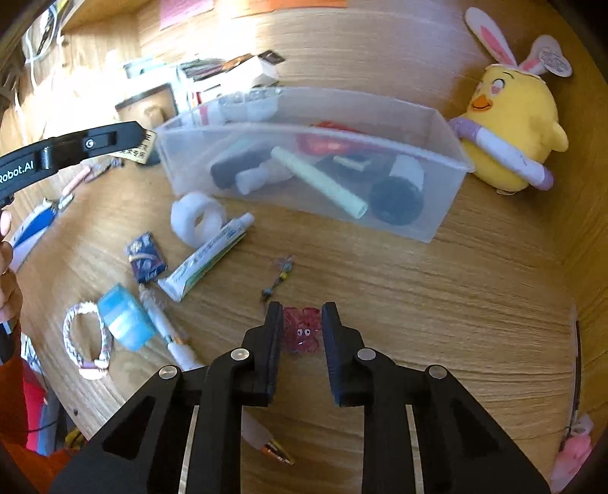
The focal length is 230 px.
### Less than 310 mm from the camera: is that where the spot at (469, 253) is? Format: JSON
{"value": true}

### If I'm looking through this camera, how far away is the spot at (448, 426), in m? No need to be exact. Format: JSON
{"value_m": 0.04}

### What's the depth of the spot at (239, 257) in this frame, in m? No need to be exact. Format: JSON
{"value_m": 0.16}

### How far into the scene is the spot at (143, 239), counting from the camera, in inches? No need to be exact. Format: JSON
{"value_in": 7}

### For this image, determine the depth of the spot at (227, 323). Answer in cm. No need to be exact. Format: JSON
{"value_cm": 13}

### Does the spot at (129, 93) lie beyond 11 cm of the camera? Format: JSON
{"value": true}

